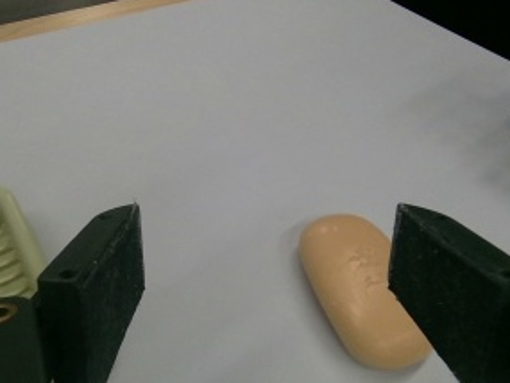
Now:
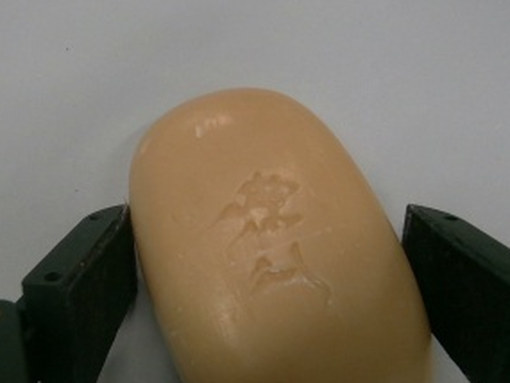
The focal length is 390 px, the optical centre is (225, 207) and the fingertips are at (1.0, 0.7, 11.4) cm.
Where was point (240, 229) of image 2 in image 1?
[357, 266]
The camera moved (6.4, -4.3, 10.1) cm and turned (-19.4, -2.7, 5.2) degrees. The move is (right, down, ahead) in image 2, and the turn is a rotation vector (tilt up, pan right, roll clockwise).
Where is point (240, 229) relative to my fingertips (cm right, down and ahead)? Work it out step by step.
Same point in image 1: (357, 266)
Lens distortion: small
With the camera's turn undone = (357, 266) rotated by (19.4, 2.7, -5.2) degrees = (379, 119)
Disparity in x = 379 - 240 = 139 px
Pixels from centre = 379 - 225 = 154 px
Depth = (focal length · move right - pixels from centre · move ahead) / disparity = (390 · 6.4 - 154 · 10.1) / 139 = (2496 - 1555.4) / 139 = 940.6 / 139 = 6.8 cm
Right of the camera = (x - centre x) · depth / focal length = (240 - 225) · 6.8 / 390 = 0.3 cm
Down from the camera = (y - centre y) · depth / focal length = (229 - 207) · 6.8 / 390 = 0.4 cm
Offset = (right, down, depth) - fingertips = (0.3, 0.4, 6.8) - (1.0, 0.7, 11.4) = (-0.7, -0.3, -4.6) cm
Is that point where the fingertips would close? maybe
